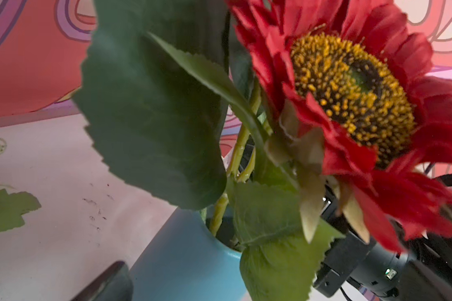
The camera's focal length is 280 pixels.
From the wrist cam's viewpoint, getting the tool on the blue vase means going down.
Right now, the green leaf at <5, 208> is 23 centimeters from the gripper tips.
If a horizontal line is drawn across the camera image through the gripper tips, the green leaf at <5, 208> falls above it.
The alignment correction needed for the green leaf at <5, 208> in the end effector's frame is 20 centimeters left and 6 centimeters down.
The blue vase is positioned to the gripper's left.
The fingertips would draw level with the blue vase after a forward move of 6 centimeters.
